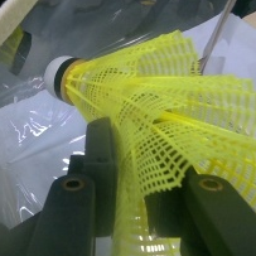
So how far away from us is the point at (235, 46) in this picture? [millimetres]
380
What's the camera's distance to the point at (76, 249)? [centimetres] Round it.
5
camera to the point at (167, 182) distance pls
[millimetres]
79
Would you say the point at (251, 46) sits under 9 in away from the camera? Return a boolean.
false
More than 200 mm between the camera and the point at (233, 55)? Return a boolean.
true
